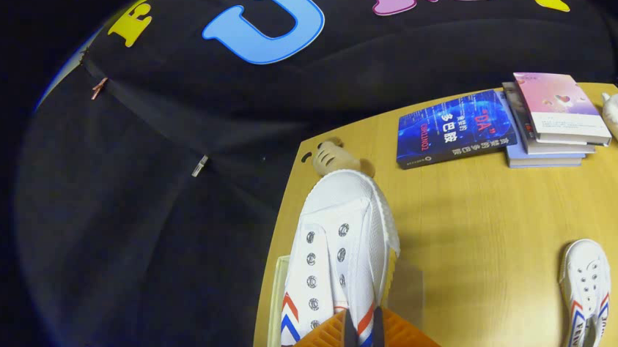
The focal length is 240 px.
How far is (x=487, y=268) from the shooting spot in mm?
276

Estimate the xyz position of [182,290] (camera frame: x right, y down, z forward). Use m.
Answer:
(-0.536, 0.476, 0.746)

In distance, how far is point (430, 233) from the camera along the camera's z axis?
0.391 meters

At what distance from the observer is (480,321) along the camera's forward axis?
227 millimetres

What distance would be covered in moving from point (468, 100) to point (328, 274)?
54.8 cm

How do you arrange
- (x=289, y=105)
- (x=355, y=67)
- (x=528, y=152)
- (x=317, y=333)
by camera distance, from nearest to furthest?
(x=317, y=333), (x=528, y=152), (x=355, y=67), (x=289, y=105)

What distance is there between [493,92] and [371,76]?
1.188 ft

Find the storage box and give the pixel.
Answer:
(277,310)

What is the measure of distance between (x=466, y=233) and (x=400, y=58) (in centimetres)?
56.5

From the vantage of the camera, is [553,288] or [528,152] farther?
[528,152]

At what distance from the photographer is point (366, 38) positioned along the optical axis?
0.562 meters

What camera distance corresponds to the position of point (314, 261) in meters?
0.158

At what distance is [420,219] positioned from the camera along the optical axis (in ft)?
1.388

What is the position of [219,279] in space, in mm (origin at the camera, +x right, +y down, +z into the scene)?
(-398, 468, 862)

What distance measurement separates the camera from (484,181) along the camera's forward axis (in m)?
0.374

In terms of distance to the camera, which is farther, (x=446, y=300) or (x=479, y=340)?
(x=446, y=300)

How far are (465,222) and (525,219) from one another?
114 mm

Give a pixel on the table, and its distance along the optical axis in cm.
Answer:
(476, 236), 32.4 cm

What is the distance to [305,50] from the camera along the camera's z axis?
2.123 ft
